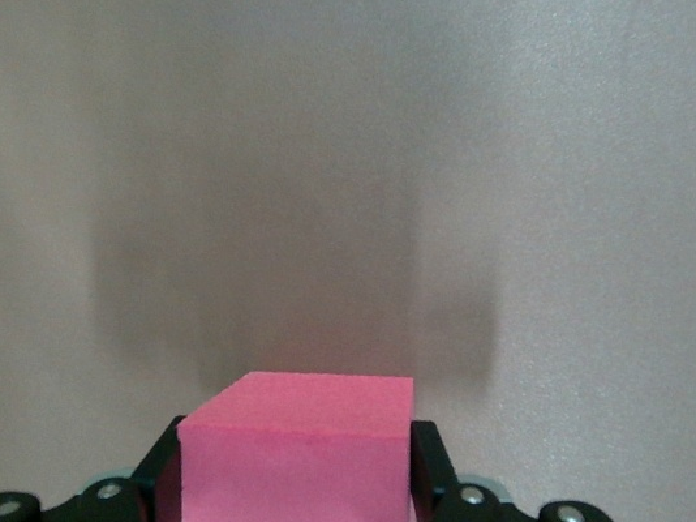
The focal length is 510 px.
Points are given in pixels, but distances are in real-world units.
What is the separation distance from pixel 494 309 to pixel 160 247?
12.6 centimetres

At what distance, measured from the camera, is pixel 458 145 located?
17.4 cm

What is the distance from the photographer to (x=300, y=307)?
0.185 metres

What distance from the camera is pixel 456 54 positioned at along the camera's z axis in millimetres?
173

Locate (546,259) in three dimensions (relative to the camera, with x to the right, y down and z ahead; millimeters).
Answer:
(67, -1, 170)

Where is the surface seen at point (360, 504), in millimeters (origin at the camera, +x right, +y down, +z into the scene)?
(3, 62, 127)

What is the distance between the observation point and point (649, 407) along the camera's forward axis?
0.167 meters

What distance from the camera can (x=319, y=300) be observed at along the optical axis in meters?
0.183

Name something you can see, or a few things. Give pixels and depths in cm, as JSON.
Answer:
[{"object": "red block", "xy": [297, 471], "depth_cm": 12.9}]

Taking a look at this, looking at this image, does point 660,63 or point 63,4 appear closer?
point 660,63

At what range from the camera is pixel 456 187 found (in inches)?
6.86

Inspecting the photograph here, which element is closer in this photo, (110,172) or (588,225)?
(588,225)

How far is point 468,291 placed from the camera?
0.574ft

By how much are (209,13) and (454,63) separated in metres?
0.092

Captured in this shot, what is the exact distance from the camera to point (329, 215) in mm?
182

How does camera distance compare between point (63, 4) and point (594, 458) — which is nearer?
point (594, 458)

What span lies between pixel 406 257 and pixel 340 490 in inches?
3.19

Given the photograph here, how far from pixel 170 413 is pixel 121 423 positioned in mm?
22
